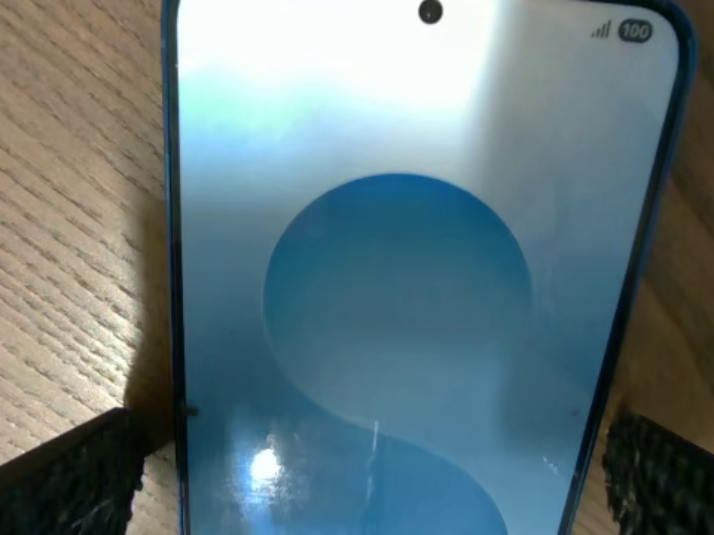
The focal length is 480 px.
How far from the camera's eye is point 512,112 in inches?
2.99

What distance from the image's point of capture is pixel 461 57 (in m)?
0.074

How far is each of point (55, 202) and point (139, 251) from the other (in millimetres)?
16

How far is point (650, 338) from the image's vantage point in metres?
0.088

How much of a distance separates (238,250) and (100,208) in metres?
0.026

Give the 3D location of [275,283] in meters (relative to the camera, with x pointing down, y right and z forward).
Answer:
(0.003, -0.014, 0.087)

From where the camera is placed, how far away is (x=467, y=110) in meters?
0.076

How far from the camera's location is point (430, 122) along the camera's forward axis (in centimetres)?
7.7

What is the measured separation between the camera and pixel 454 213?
0.267 ft

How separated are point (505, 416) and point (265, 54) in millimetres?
78

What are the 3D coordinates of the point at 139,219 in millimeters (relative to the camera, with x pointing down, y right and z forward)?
(-9, -38, 87)

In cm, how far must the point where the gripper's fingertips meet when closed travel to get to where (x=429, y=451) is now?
1.1

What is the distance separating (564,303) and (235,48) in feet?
0.231

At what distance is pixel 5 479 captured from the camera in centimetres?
6.7

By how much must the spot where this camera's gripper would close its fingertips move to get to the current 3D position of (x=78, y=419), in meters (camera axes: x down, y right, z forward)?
(-0.003, -0.060, 0.005)

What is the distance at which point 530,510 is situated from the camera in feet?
0.324

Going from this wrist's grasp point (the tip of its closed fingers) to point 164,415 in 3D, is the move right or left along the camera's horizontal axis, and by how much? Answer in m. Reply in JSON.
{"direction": "left", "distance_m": 0.042}

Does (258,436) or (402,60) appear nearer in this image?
(402,60)

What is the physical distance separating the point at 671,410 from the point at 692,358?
0.038 ft

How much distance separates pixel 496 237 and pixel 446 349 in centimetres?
2.3

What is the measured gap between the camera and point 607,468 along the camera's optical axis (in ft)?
0.310

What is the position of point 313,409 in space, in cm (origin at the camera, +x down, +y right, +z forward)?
(2.8, -0.8, 9.4)
